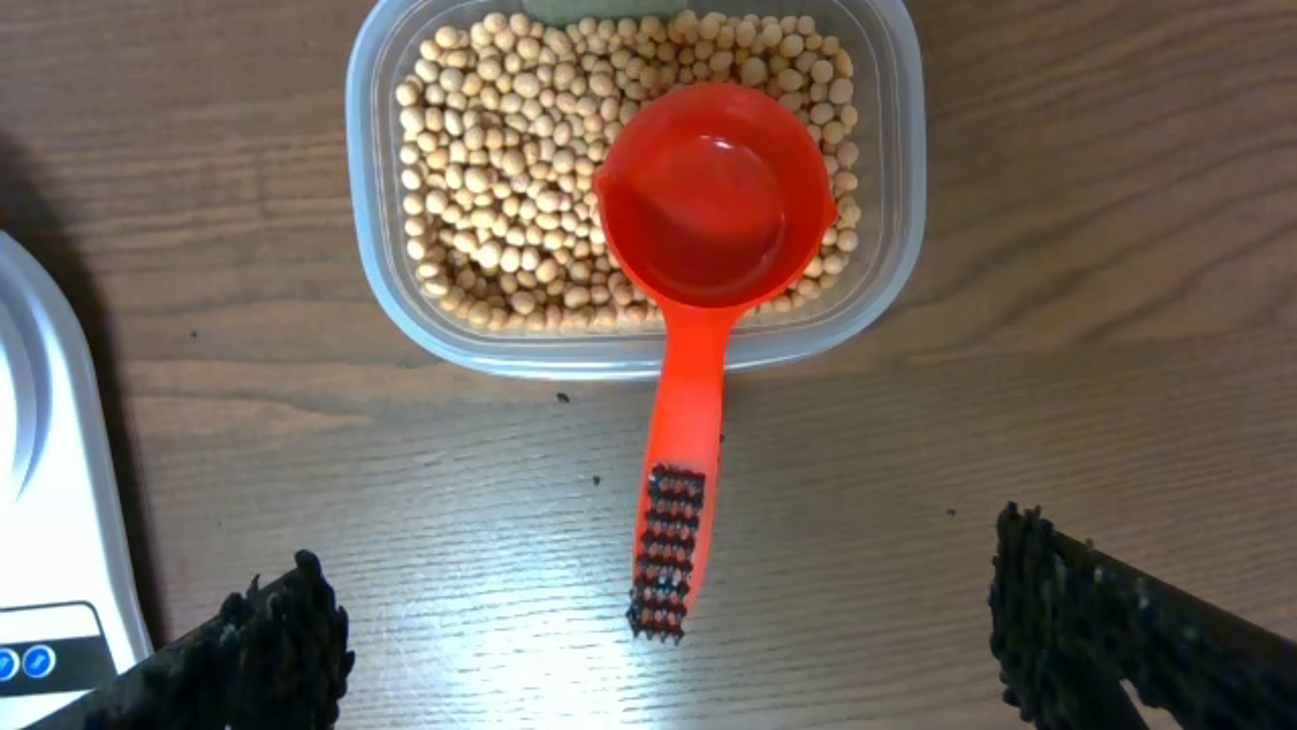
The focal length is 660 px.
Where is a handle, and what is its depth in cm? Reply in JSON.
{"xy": [692, 386], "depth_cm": 18.3}
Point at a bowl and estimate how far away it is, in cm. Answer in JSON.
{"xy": [777, 337], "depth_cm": 19.7}
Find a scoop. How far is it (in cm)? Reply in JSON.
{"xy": [714, 193], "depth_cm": 19.3}
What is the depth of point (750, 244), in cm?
19.4
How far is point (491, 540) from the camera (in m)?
0.268
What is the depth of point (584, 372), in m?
0.195
